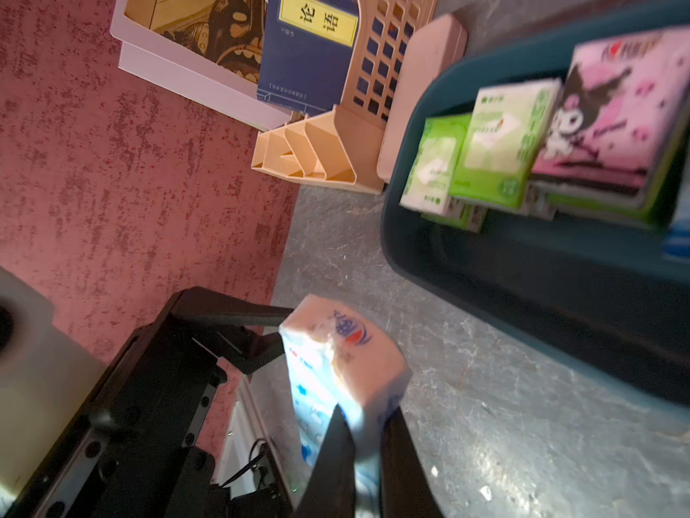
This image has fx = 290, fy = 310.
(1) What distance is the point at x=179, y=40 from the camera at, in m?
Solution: 0.382 m
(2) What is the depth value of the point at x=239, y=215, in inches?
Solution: 25.0 in
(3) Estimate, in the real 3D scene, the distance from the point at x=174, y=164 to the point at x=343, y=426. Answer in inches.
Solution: 23.8 in
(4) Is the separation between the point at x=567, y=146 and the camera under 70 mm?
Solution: no
